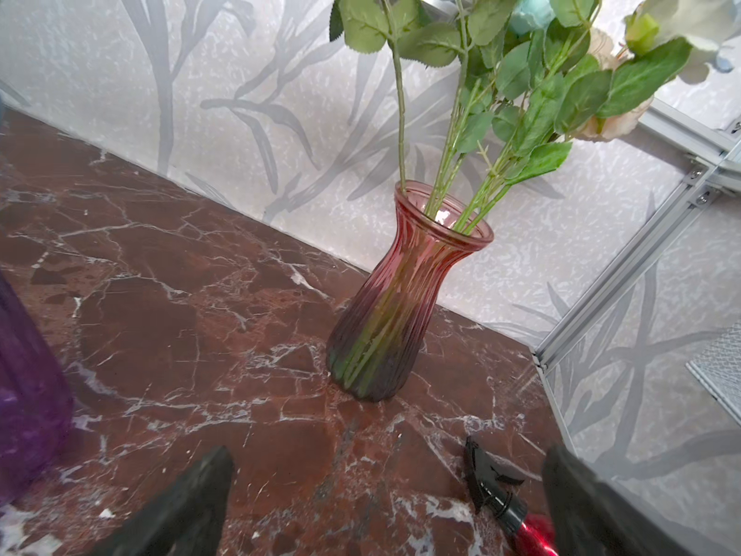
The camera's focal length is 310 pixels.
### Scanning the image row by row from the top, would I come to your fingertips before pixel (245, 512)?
Yes

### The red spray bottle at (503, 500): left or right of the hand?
Right

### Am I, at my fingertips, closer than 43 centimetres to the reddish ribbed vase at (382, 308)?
Yes

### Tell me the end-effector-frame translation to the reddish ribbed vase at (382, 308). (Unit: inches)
0.1 inches right / 3.1 inches down / 8.2 inches forward

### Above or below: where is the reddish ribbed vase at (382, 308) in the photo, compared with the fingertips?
Above

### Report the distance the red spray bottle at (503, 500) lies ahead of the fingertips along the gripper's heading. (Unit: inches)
4.6 inches

